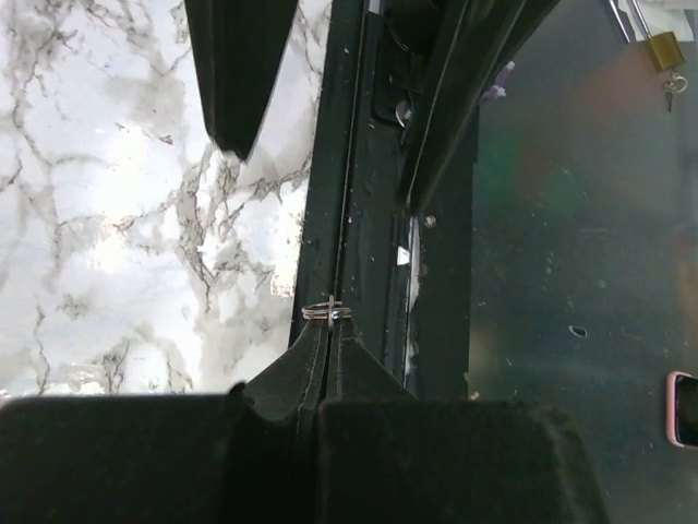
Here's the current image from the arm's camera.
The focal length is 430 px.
depth of the spot at (173, 128) Answer: Its depth is about 309 millimeters.
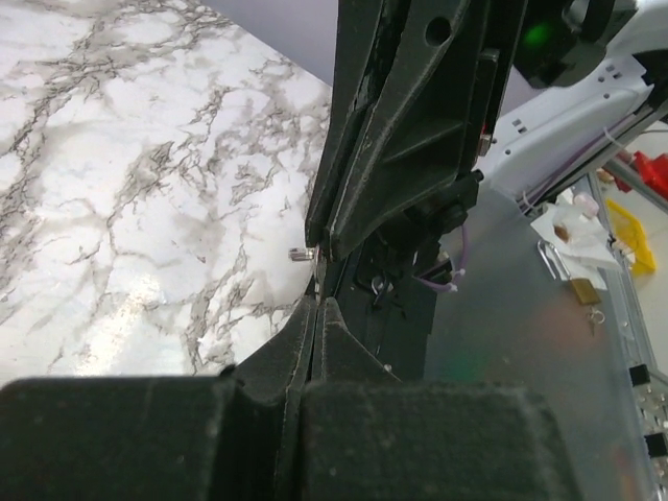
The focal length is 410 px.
depth of the spot at (297, 267) Answer: Its depth is about 453 millimeters.
